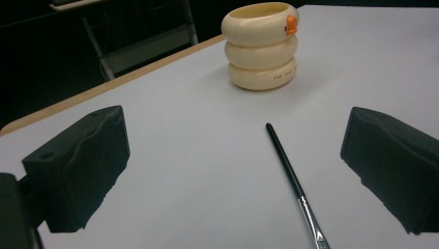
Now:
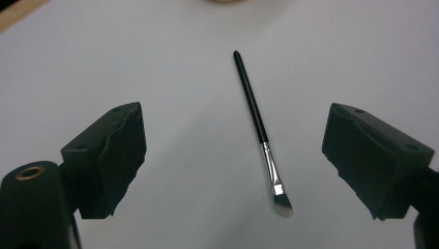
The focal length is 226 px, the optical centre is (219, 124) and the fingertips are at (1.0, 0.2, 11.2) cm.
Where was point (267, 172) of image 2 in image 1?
[309, 229]
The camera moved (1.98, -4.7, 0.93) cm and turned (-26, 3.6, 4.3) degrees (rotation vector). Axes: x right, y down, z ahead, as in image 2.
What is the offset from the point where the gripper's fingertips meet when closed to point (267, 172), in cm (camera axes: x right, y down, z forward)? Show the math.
Same point in image 1: (309, 229)
Lens distortion: small
Corrected for the turn = (309, 229) rotated by (26, -3.6, -4.3) degrees = (289, 113)
Shift in y = 113 - 172 = -59 px
Pixels from centre = 113 - 124 = -11 px
Depth = (focal length · move down - pixels from centre · move ahead) / shift = (226 · (-4.7) - (-11) · 0.93) / (-59) = (-1062.2 - (-10.23)) / (-59) = -1051.97 / (-59) = 17.8 cm
Right of the camera = (x - centre x) · depth / focal length = (267 - 219) · 17.8 / 226 = 3.8 cm
Down from the camera = (y - centre y) · depth / focal length = (172 - 124) · 17.8 / 226 = 3.8 cm
From the fingertips = (right, down, depth) - fingertips = (3.8, 3.8, 17.8) - (1.0, 0.2, 11.2) = (2.8, 3.6, 6.6) cm
Would the fingertips close on that exact spot? no
